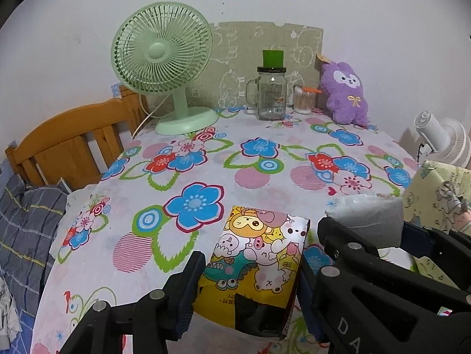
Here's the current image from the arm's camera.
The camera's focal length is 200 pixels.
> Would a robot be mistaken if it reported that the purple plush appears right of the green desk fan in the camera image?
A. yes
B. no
B. no
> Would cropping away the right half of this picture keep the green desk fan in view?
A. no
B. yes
B. yes
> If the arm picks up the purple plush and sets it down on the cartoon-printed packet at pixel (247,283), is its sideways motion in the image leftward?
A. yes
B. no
A. yes
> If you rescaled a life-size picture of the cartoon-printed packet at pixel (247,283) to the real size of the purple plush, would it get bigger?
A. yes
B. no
A. yes
